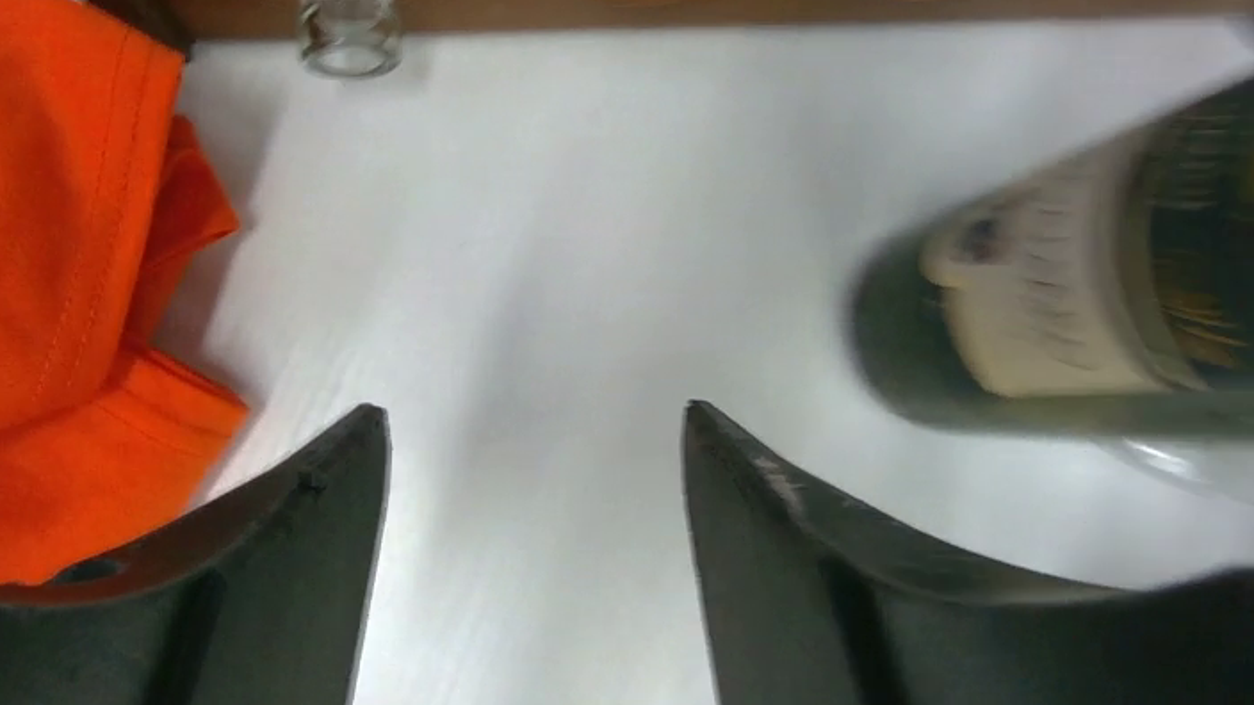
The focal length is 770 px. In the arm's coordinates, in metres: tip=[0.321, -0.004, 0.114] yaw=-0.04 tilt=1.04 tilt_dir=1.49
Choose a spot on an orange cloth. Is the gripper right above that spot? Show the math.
Orange cloth: at (4, 202)
Spot straight below the gripper: (516, 432)
Offset right in the image ≈ -0.127 m
Offset up in the image ≈ 0.055 m
Image right, in the arm's axes = (cos(yaw), sin(yaw)) = (cos(-0.04), sin(-0.04)) = (0.999, -0.040)
Image up, in the arm's axes = (-sin(yaw), cos(yaw)) = (0.040, 0.999)
Move = offset right · image right + offset up · image up = -0.127 · (0.999, -0.040) + 0.055 · (0.040, 0.999) = (-0.125, 0.060) m
Target = tip + move = (0.321, -0.004) + (-0.125, 0.060) = (0.196, 0.056) m
Distance to move = √((-0.125)² + 0.060²) = 0.139 m
Lined up (within 0.02 m)? 0.139 ≥ 0.02, so no
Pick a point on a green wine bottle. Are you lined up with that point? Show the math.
Green wine bottle: at (1073, 312)
Spot straight below the gripper: (516, 432)
Offset right in the image ≈ 0.114 m
Offset up in the image ≈ 0.022 m
Image right, in the arm's axes = (cos(yaw), sin(yaw)) = (cos(-0.04), sin(-0.04)) = (0.999, -0.040)
Image up, in the arm's axes = (-sin(yaw), cos(yaw)) = (0.040, 0.999)
Move = offset right · image right + offset up · image up = 0.114 · (0.999, -0.040) + 0.022 · (0.040, 0.999) = (0.115, 0.017) m
Target = tip + move = (0.321, -0.004) + (0.115, 0.017) = (0.436, 0.013) m
Distance to move = √(0.115² + 0.017²) = 0.116 m
Lined up (within 0.02 m)? 0.116 ≥ 0.02, so no
